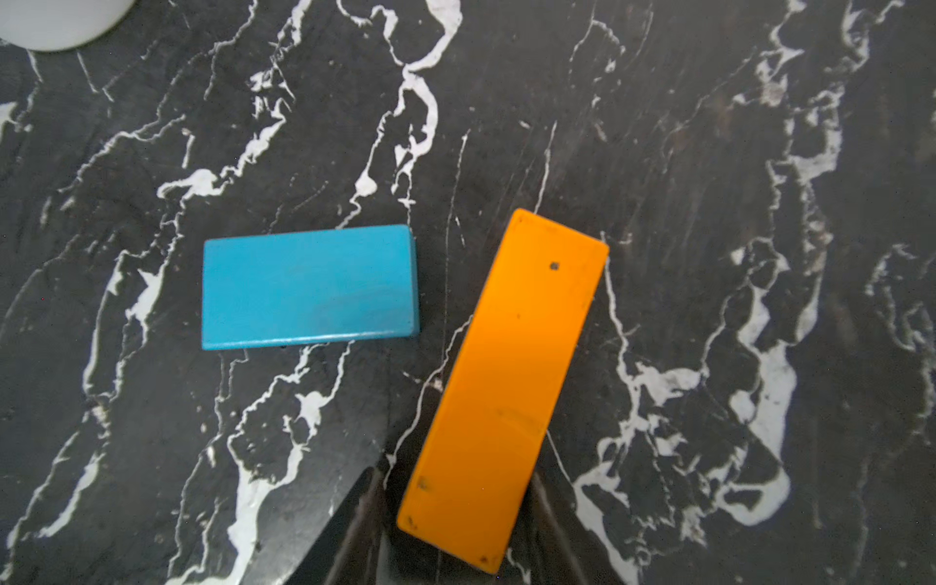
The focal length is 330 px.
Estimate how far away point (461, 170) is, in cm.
10.7
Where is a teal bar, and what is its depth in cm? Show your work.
Location: (308, 285)
Edge pixels: (202, 295), (417, 279)
Span in the image = √((417 - 202)² + (295 - 279)²) = 216 px
Actual span ≈ 5.8 cm
Distance = focal length × actual span / span in the image = 330 × 5.8 / 216 = 8.9 cm
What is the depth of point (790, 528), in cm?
9.3
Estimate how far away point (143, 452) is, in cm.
9.8
